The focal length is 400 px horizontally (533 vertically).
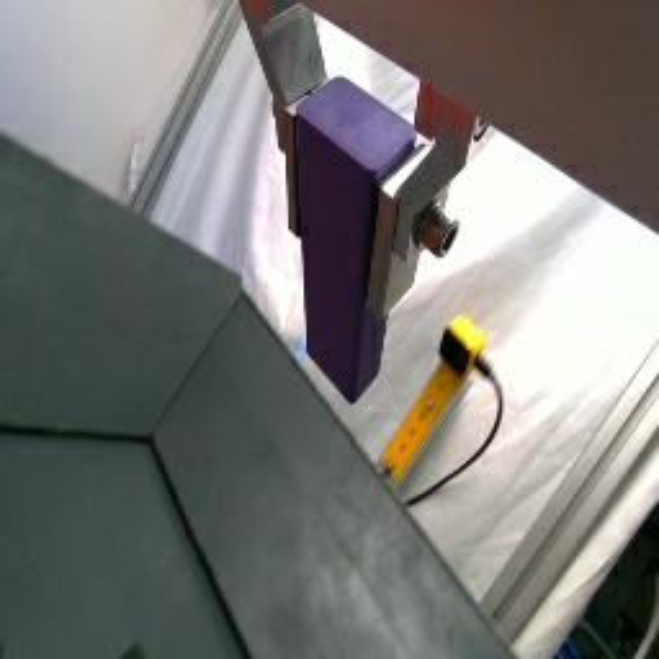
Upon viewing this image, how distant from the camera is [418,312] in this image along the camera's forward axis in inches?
22.58

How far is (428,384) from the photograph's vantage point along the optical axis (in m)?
0.532

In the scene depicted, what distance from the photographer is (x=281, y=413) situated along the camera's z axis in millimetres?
526

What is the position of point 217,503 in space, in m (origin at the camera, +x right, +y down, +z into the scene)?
(-0.117, 0.144, 0.453)

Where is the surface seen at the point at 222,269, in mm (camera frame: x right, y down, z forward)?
(-152, -73, 619)

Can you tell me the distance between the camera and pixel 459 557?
0.516 m

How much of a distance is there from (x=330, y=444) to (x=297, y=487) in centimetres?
6.1

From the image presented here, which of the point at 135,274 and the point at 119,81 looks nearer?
the point at 135,274

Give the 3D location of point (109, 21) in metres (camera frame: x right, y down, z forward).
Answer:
(-0.445, -0.489, 0.836)

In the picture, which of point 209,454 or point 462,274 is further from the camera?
point 462,274

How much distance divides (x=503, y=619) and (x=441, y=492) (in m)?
0.131

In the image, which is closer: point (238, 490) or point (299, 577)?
point (299, 577)

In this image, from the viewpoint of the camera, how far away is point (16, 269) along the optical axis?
38.2 centimetres

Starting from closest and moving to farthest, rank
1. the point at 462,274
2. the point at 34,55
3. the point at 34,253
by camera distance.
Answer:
the point at 34,253 < the point at 462,274 < the point at 34,55

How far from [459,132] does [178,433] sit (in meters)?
0.477

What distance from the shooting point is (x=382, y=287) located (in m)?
0.125

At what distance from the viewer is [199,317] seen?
1.878 feet

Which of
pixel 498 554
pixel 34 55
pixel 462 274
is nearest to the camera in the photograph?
pixel 498 554

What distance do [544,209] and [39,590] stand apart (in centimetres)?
62.4

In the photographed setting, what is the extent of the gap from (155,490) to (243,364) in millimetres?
170

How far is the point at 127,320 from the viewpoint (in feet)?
1.563

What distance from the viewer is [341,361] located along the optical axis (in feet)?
0.561

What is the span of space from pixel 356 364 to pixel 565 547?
15.39 inches
